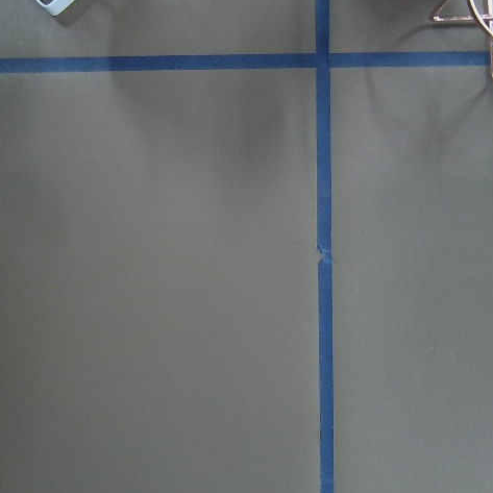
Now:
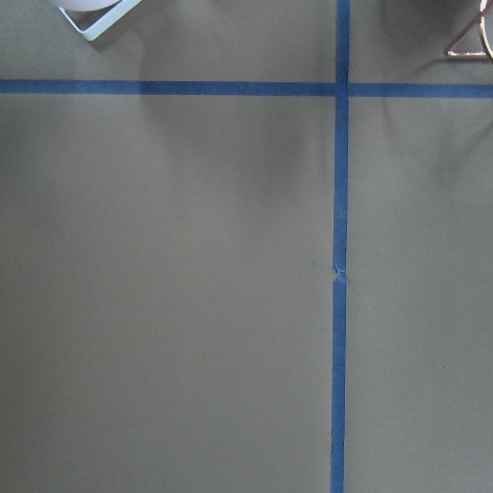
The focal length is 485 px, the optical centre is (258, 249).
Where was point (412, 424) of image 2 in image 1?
[403, 407]
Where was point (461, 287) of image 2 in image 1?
[451, 264]
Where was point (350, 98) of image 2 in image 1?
[332, 69]
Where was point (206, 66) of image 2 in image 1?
[179, 38]
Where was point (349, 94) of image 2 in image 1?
[331, 65]
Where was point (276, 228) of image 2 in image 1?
[257, 209]
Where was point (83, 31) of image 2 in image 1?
[47, 5]
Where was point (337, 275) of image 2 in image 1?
[322, 256]
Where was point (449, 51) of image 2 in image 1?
[435, 16]
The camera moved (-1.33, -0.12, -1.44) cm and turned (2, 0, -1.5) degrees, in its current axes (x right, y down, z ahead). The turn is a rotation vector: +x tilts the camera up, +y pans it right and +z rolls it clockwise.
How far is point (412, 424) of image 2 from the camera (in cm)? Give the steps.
Same point in image 1: (403, 407)
Lens distortion: small
Without the rotation = (403, 407) rotated by (-2, 0, 1.5) degrees = (400, 430)
Parallax in x = 400 - 412 = -12 px
Pixels from centre = 400 - 258 = 142 px
Depth = (focal length * move right - pixels from centre * move ahead) / parallax = (485 * (-1.33) - 142 * (-1.44)) / (-12) = (-645.05 - (-204.48)) / (-12) = -440.57 / (-12) = 36.7 cm
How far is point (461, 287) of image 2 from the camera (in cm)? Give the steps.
Same point in image 1: (451, 264)
Lens distortion: small
Without the rotation = (451, 264) rotated by (-2, 0, 1.5) degrees = (451, 286)
Parallax in x = 451 - 461 = -10 px
Pixels from centre = 451 - 258 = 193 px
Depth = (focal length * move right - pixels from centre * move ahead) / parallax = (485 * (-1.33) - 193 * (-1.44)) / (-10) = (-645.05 - (-277.92)) / (-10) = -367.13 / (-10) = 36.7 cm
